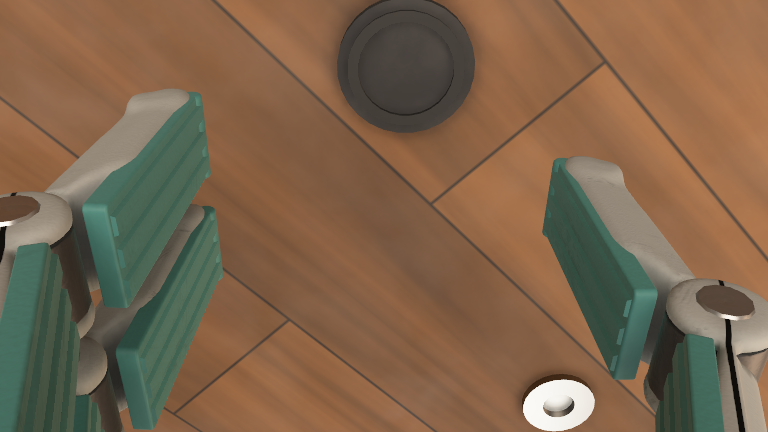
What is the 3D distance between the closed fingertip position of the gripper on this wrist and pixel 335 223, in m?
0.162

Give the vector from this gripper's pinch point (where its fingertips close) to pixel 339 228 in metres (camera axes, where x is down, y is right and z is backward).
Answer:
(0.003, -0.019, -0.162)

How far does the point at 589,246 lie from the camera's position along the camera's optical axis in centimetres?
11.8

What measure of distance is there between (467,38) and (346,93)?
0.164 ft

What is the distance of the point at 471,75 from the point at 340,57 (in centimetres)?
5.0

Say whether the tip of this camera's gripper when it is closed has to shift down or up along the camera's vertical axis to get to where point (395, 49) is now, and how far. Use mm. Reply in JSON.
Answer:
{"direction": "up", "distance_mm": 64}

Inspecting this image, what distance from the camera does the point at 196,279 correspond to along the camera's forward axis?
5.34 inches

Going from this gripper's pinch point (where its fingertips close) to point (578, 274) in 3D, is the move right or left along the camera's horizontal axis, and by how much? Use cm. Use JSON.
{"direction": "right", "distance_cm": 3.7}

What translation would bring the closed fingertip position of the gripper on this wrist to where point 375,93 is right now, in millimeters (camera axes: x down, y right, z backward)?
(-49, -3, -126)

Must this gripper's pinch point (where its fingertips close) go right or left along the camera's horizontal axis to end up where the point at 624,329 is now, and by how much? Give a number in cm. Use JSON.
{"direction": "right", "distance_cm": 3.8}

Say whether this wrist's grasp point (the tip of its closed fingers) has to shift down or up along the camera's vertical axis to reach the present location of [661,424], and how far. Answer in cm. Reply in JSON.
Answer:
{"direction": "down", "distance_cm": 2.7}

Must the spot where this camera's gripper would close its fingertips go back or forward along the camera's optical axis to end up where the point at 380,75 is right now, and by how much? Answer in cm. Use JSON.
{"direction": "forward", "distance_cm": 12.2}

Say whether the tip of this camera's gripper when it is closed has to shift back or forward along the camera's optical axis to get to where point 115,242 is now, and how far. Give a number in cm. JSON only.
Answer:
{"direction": "back", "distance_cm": 3.6}

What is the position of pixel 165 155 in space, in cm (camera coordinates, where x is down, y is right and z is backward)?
(-1.0, -3.7, -11.4)

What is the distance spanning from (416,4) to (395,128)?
48 millimetres

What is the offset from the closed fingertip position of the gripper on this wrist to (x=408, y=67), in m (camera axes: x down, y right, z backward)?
(-0.058, 0.010, -0.120)

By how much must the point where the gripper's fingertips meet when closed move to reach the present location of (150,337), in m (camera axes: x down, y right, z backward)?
(0.018, -0.038, 0.021)

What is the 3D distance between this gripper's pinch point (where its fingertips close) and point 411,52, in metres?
0.134

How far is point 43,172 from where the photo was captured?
28.1cm

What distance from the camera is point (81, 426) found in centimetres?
9.2
